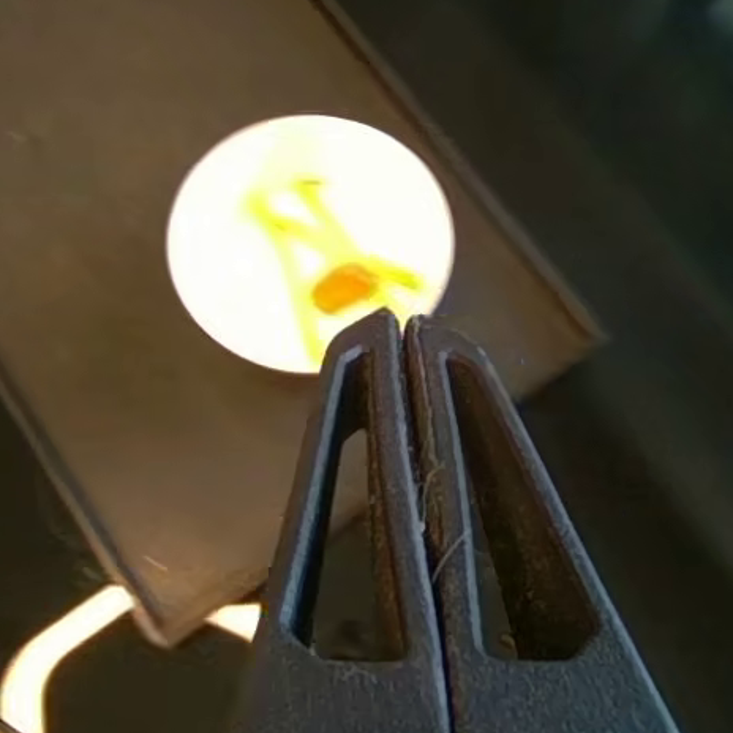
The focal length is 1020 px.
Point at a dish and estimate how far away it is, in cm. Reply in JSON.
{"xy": [310, 237], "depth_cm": 47.5}
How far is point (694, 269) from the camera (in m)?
0.480
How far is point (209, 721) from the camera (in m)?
0.433
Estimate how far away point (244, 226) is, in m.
0.471
